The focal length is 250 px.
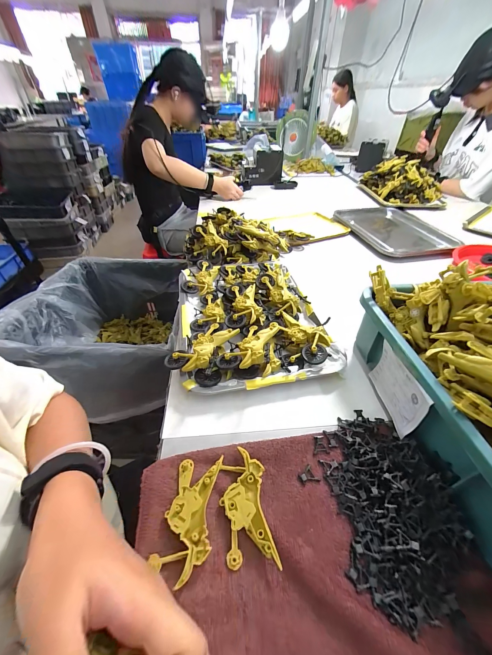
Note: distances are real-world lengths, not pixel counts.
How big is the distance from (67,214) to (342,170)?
6.853ft

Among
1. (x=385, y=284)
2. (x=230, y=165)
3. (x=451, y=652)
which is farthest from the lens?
(x=230, y=165)

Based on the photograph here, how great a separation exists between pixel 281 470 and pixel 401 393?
0.596 feet

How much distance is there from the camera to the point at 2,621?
186 millimetres

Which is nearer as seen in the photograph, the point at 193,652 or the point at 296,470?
the point at 193,652

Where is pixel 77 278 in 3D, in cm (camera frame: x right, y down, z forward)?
(-56.3, -16.4, 83.3)

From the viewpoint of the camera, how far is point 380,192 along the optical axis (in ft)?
3.44

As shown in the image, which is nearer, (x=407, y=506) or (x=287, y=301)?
(x=407, y=506)

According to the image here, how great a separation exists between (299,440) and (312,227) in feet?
2.48

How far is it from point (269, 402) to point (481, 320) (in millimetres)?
270

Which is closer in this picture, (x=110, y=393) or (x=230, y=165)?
(x=110, y=393)

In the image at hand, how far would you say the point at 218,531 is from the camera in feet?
0.82

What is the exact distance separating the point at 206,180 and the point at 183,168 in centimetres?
9.6

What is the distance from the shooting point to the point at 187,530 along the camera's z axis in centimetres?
24.3

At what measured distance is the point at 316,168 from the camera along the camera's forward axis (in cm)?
136.5

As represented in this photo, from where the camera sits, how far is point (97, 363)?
57.2 centimetres

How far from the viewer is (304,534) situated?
249 mm

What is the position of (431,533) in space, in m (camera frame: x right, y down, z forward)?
(0.172, 0.192, 0.231)

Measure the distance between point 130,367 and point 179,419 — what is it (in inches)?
12.20

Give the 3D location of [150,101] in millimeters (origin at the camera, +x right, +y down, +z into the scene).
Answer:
(-439, -1039, 1146)

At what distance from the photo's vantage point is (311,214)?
900mm

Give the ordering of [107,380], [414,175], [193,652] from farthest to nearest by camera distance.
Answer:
[414,175] → [107,380] → [193,652]

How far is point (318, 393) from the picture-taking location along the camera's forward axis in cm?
37.4
